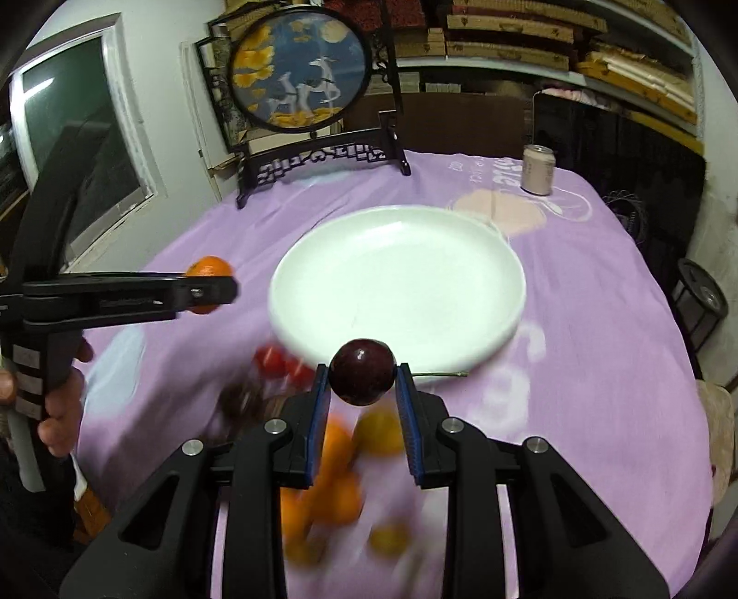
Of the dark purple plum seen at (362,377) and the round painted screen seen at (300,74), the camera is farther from the round painted screen.
